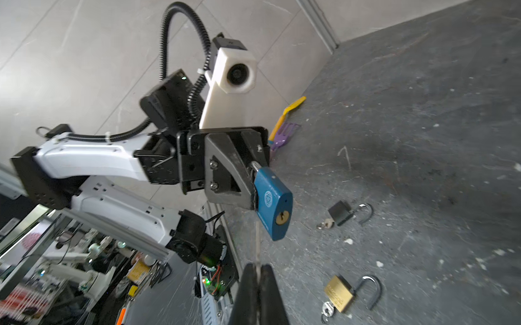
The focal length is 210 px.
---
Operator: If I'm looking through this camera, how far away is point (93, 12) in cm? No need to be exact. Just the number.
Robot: 58
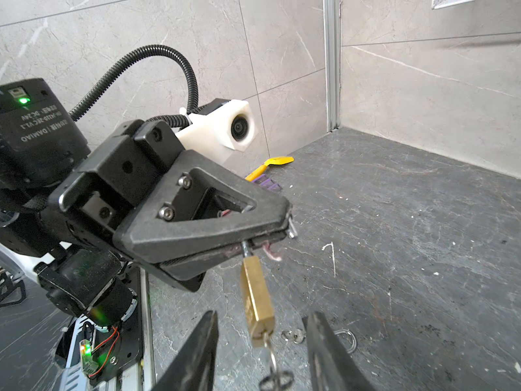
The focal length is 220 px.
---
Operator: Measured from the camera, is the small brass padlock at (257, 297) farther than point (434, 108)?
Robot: no
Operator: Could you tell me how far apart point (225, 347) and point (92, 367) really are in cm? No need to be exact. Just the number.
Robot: 19
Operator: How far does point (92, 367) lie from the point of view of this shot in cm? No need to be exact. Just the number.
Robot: 31
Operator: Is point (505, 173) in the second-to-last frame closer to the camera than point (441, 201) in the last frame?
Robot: yes
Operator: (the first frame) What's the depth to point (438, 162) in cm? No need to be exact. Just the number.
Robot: 30
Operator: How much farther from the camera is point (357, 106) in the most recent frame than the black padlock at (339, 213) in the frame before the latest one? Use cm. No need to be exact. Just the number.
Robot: 38
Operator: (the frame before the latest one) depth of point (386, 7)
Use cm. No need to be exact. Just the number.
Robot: 58
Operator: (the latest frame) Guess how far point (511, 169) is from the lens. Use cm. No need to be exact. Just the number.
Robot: 45
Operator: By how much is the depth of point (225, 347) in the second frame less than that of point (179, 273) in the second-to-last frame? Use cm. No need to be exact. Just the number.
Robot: 34
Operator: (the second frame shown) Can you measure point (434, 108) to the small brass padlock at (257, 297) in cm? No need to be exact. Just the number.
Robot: 66
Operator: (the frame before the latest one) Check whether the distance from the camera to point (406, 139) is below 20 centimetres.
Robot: no
